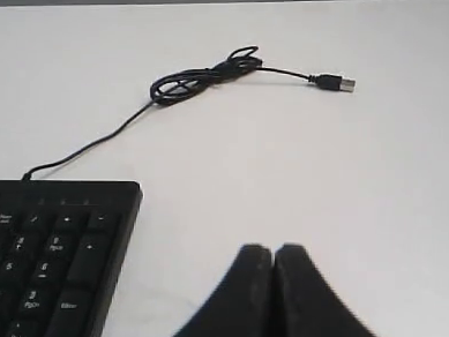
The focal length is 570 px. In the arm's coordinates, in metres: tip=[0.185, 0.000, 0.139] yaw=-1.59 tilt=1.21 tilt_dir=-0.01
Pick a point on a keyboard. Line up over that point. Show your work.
Keyboard: pixel (7, 264)
Spot straight below the gripper: below the picture
Gap right in the picture ≈ -0.145 m
Gap up in the picture ≈ 0.131 m
Picture right, in the arm's axes = (cos(yaw), sin(yaw)) = (cos(-1.59), sin(-1.59)) = (-0.019, -1.000)
Picture up, in the arm's axes = (-sin(yaw), cos(yaw)) = (1.000, -0.019)
Move = gap right · picture right + gap up · picture up = -0.145 · (-0.019, -1.000) + 0.131 · (1.000, -0.019) = (0.134, 0.143) m
New position = tip + move = (0.185, 0.000) + (0.134, 0.143) = (0.319, 0.143) m
Distance to move = √(0.134² + 0.143²) = 0.196 m
Lined up already (within 0.02 m)? 0.196 ≥ 0.02, so no
